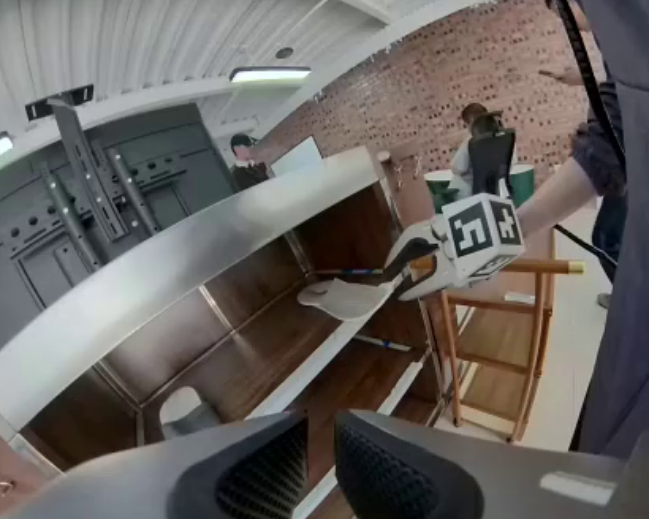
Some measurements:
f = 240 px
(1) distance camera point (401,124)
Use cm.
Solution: 320.1 centimeters
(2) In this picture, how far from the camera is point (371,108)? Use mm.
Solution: 3341 millimeters
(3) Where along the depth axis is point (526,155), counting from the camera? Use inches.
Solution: 93.9 inches
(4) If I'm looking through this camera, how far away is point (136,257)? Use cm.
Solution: 22.5 centimeters
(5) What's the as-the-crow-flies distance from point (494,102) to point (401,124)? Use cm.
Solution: 127.2 centimeters
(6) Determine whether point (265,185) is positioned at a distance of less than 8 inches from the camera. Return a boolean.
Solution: False
